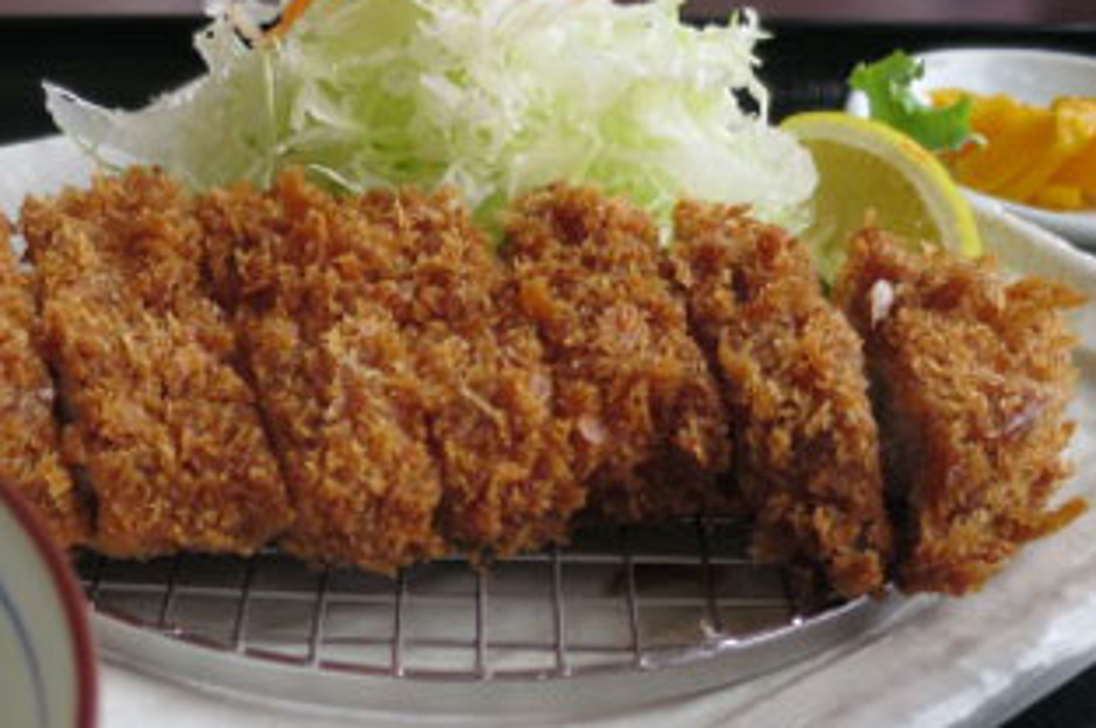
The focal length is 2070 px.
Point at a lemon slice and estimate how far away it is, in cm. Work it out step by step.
Position in the image: (877, 187)
Opposite edges: (782, 127), (978, 239)
Span in the image = √((978 - 782)² + (239 - 127)²) = 226 px
Actual span ≈ 3.8 cm
Depth = focal length · actual span / span in the image = 2070 · 3.8 / 226 = 34.8 cm
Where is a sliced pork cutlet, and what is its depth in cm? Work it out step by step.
Position in the image: (786, 393)
Opposite edges: (719, 208), (859, 596)
Span in the image = √((859 - 719)² + (596 - 208)²) = 412 px
Actual span ≈ 5.8 cm
Depth = focal length · actual span / span in the image = 2070 · 5.8 / 412 = 29.1 cm
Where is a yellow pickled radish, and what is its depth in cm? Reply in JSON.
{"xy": [1059, 152], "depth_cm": 39.6}
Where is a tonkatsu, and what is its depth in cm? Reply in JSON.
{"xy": [474, 383], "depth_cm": 28.7}
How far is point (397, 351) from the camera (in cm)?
28.6
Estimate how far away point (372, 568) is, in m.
0.29
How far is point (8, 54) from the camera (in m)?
0.41
